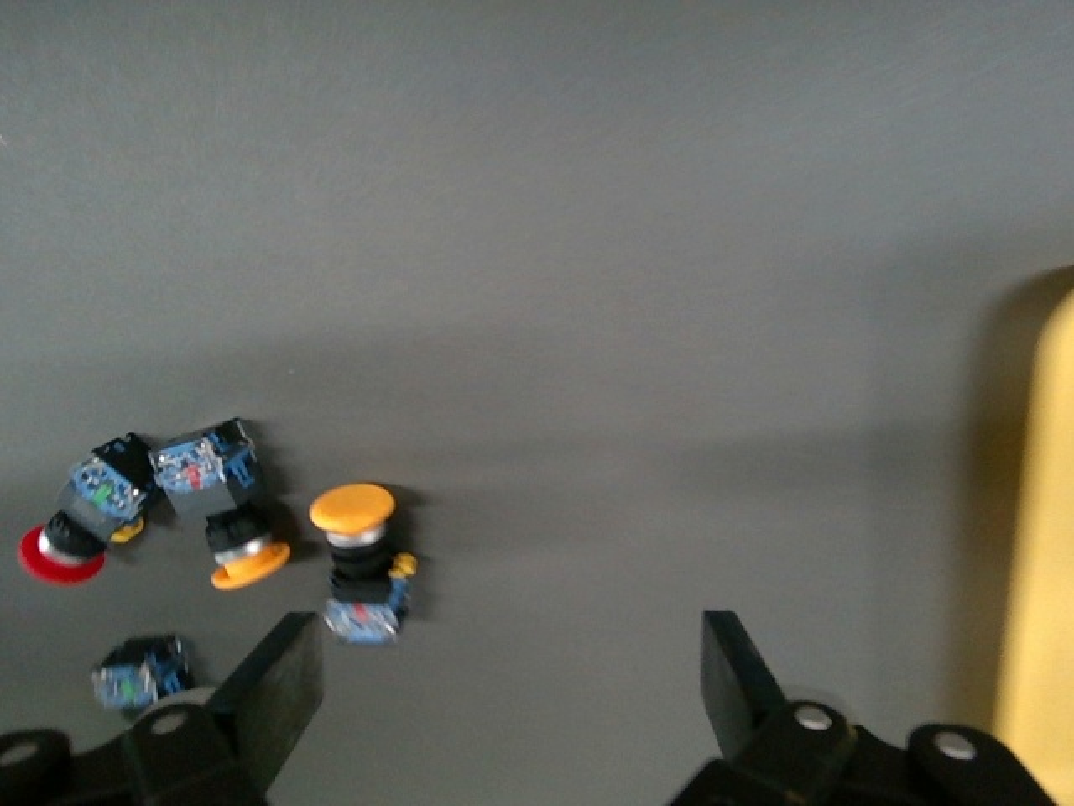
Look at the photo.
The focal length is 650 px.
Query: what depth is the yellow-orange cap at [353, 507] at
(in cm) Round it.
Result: 32 cm
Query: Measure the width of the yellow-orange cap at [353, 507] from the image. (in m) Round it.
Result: 0.04 m
